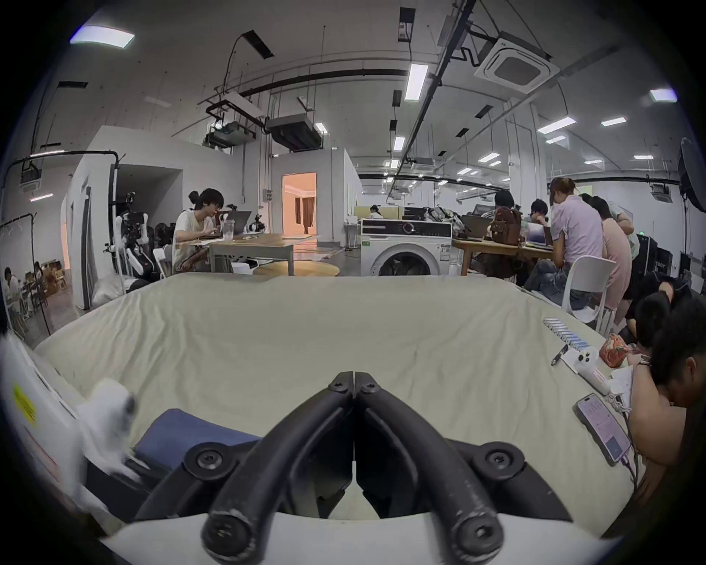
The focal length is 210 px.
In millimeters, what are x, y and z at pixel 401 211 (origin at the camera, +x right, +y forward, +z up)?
(1698, 6897, 2477)

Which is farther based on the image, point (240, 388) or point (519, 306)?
point (519, 306)

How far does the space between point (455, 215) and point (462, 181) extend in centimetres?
709.9

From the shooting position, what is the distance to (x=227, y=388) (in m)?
0.284

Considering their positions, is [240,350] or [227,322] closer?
[240,350]

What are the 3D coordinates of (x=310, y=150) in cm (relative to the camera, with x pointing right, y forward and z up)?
(-128.1, 548.4, 402.6)

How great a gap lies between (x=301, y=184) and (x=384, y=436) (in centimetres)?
713.3

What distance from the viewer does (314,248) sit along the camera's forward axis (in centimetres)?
587.5

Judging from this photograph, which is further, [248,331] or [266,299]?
[266,299]

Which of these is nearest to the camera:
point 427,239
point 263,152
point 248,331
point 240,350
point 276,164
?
point 240,350

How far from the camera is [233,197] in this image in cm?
509.0

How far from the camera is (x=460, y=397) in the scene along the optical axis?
27.5cm

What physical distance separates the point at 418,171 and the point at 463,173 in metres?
1.854

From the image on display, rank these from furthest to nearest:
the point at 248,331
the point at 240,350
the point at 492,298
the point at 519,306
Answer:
the point at 492,298 → the point at 519,306 → the point at 248,331 → the point at 240,350

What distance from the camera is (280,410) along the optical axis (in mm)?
259

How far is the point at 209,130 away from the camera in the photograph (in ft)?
12.240

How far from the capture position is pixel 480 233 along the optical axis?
1485 millimetres

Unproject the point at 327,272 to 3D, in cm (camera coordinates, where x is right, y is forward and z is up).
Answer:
(-21.5, 177.7, 9.0)

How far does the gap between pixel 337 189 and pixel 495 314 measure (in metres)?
6.037

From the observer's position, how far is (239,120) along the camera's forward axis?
3.959m

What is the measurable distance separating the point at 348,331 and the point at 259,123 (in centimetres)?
616.4

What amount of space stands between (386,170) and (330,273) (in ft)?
23.478

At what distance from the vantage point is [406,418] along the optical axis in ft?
0.211
